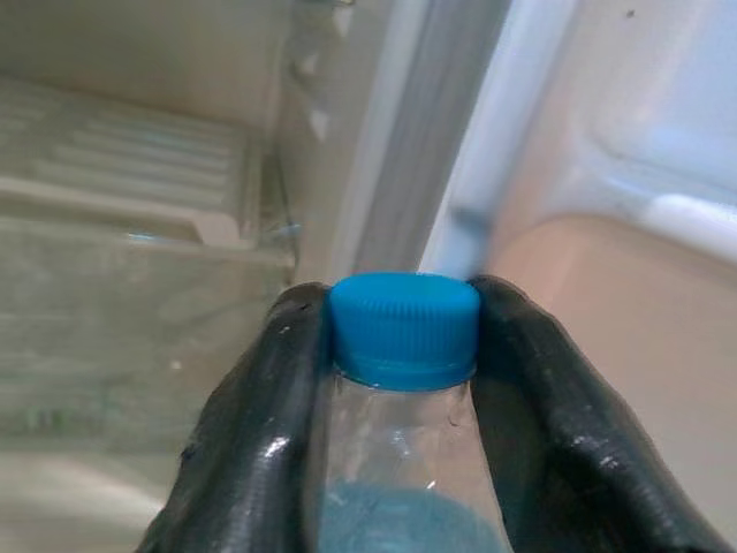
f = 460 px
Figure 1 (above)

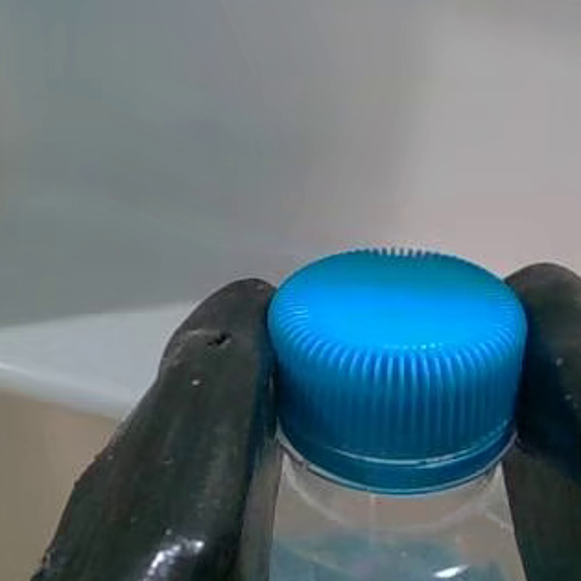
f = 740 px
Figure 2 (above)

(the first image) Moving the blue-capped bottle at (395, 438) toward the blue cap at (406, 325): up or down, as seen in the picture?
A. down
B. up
B
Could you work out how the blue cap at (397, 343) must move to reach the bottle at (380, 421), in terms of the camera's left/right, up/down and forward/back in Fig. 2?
Left by 2mm; down by 8mm; back by 1mm.
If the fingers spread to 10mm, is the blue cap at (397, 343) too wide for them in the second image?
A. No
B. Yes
B
